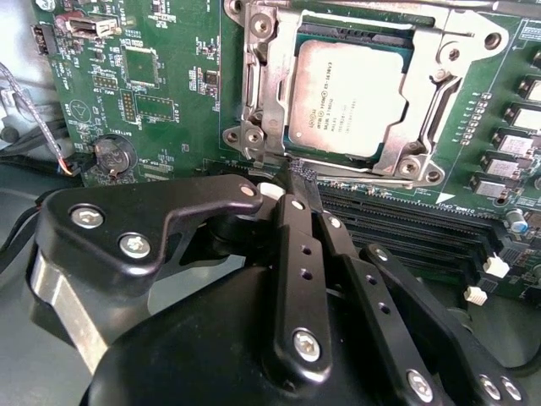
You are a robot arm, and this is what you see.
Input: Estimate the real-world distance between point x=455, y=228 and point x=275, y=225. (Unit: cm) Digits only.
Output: 10.0
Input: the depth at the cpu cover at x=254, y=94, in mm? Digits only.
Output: 141
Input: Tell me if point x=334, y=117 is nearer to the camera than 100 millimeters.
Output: No.
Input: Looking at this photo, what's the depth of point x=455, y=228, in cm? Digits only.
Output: 15.9
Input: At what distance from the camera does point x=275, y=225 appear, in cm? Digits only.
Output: 10.9
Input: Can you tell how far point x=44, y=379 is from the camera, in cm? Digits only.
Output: 12.7
